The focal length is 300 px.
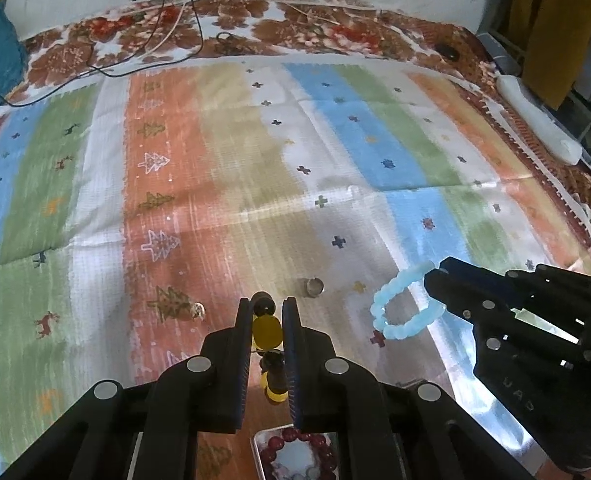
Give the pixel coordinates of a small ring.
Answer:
[314, 287]

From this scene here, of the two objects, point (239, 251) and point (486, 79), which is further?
point (486, 79)

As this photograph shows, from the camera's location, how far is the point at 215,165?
371mm

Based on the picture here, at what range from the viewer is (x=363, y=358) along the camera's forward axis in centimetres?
27.4

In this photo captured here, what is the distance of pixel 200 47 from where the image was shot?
0.560 meters

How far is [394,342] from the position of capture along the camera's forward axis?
0.940 feet

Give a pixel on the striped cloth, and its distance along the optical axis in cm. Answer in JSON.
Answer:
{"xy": [212, 167], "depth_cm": 36.8}

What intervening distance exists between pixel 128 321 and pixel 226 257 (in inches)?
4.70

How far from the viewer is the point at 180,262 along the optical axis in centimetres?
29.1

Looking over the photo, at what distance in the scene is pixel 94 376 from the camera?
0.668ft

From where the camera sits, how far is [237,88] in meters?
0.479

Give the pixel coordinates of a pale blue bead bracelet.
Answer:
[401, 329]

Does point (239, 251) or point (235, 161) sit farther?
point (235, 161)

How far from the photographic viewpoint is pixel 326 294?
0.304m

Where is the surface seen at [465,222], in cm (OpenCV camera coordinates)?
(25.7, -2.5, 40.3)

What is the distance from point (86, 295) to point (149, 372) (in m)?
0.105

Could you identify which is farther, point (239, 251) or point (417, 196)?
point (417, 196)

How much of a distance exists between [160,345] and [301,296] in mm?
145

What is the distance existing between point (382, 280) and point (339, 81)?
1.465 ft

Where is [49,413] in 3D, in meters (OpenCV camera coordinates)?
(-0.217, 0.162, 0.170)
